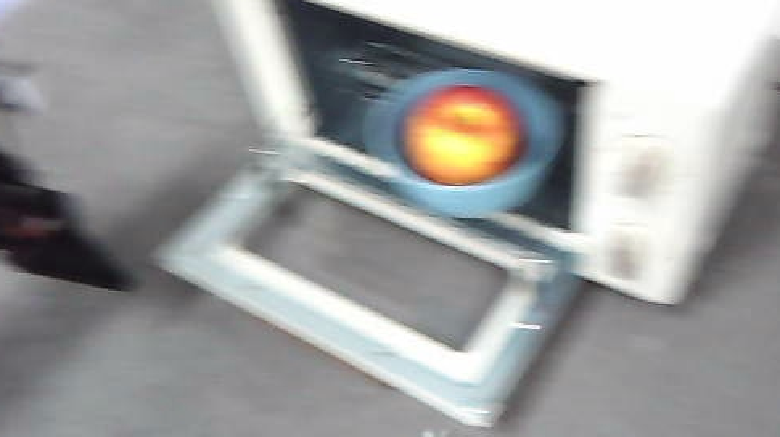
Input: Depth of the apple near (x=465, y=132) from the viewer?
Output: The apple near (x=465, y=132) sits about 47.3 cm away.
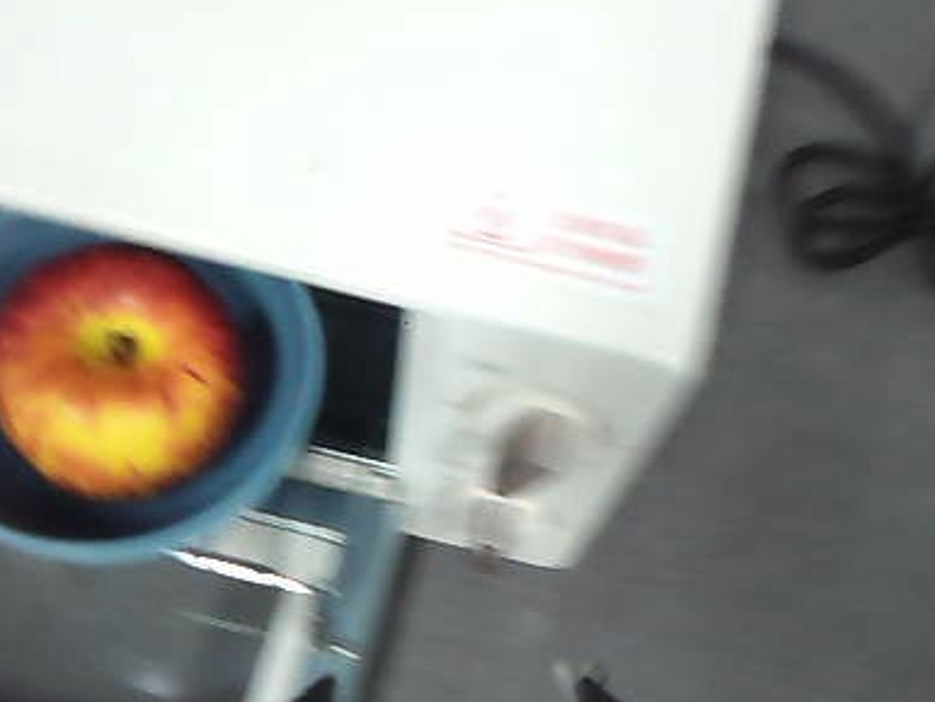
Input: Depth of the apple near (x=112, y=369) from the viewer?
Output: The apple near (x=112, y=369) sits about 30.6 cm away.
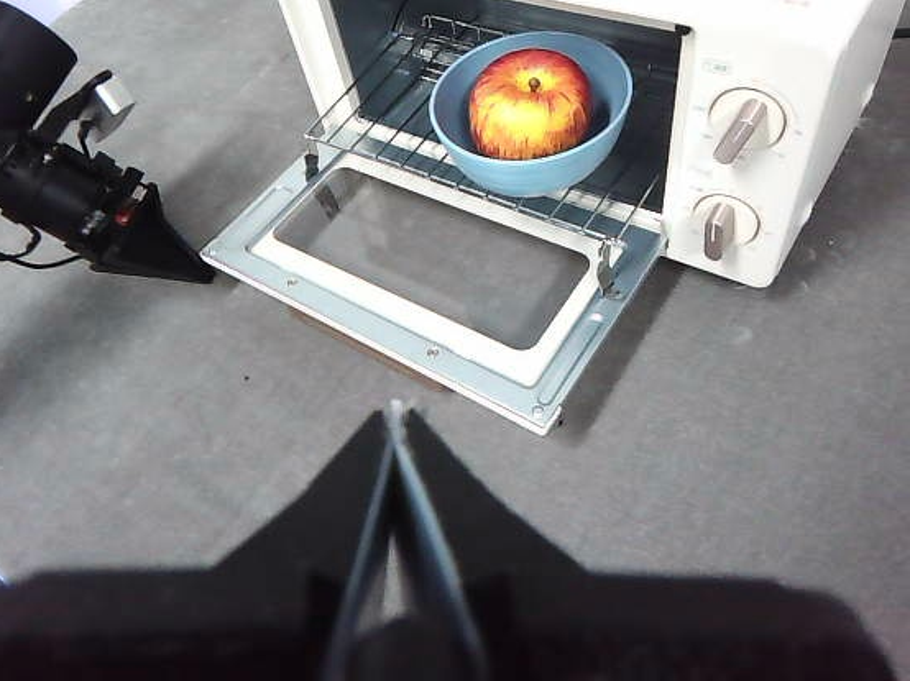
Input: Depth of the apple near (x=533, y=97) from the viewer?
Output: The apple near (x=533, y=97) sits about 42.9 cm away.
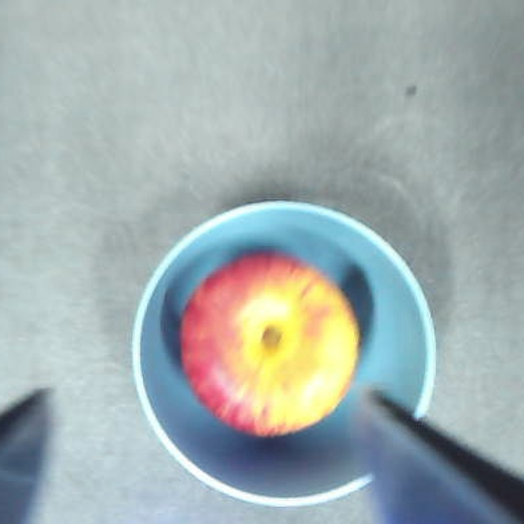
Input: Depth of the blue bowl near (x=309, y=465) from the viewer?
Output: The blue bowl near (x=309, y=465) sits about 25.6 cm away.
